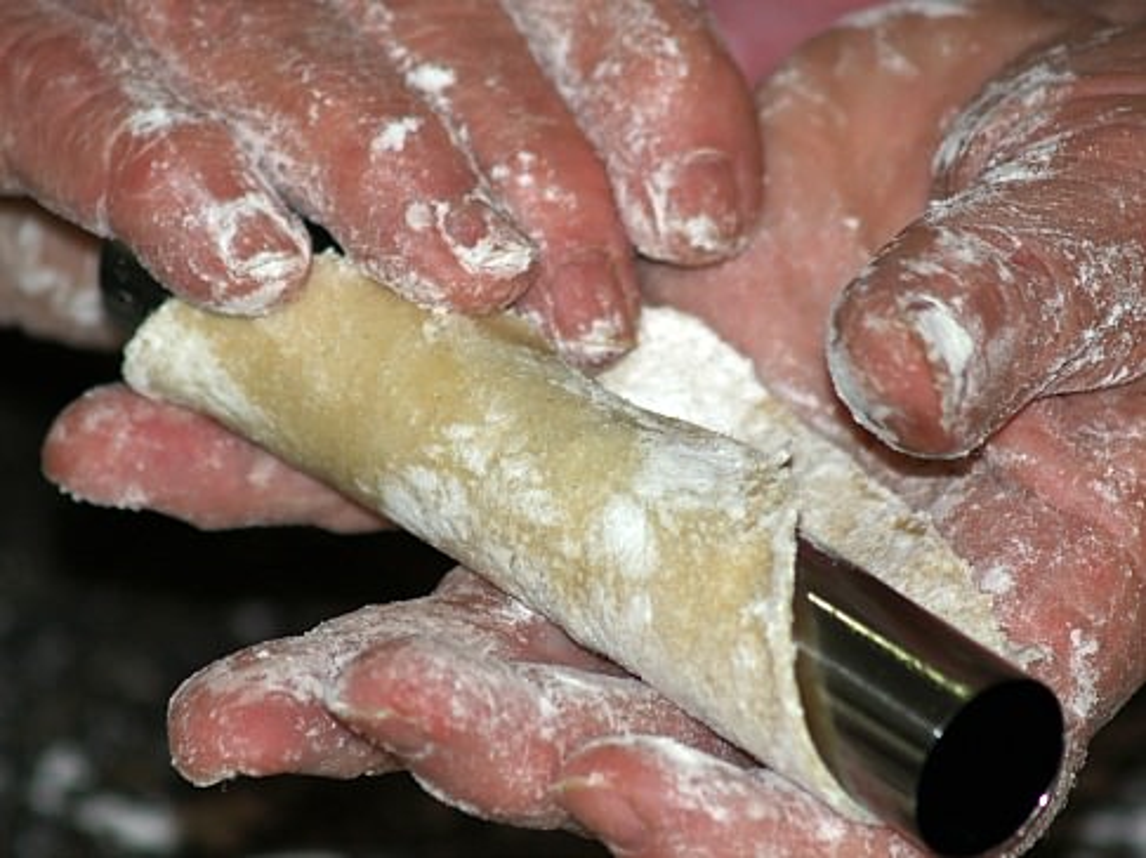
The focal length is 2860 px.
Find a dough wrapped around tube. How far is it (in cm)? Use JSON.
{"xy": [564, 489], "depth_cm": 35.5}
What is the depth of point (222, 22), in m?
0.40
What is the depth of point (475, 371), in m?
0.37
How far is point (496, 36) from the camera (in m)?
0.40
